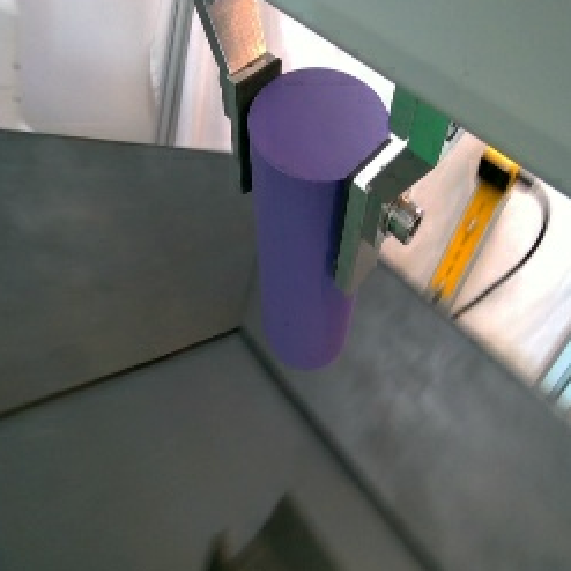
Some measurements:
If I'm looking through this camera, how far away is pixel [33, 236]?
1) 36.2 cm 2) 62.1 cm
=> 1
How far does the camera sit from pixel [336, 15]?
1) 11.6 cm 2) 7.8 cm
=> 2
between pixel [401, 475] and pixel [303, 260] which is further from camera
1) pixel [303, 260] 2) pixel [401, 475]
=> 2
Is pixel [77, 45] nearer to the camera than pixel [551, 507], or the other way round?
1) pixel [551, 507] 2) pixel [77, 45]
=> 1
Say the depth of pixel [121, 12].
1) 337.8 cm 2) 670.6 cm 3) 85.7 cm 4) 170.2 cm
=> 3
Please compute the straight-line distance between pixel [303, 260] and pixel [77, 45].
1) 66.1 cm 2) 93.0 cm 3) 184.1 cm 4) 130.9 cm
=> 2
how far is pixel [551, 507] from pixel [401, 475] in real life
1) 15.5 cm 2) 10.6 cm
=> 1
